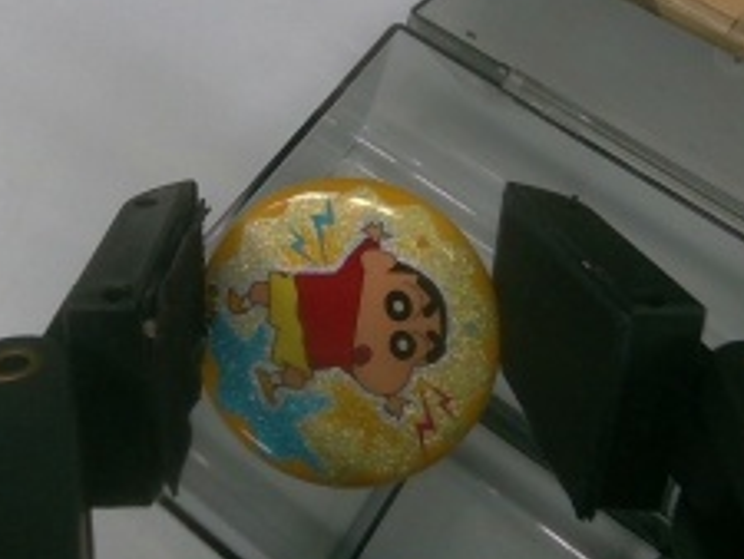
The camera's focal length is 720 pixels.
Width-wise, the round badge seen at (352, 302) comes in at 3.5 centimeters.
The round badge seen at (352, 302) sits 8.6 centimeters from the camera.
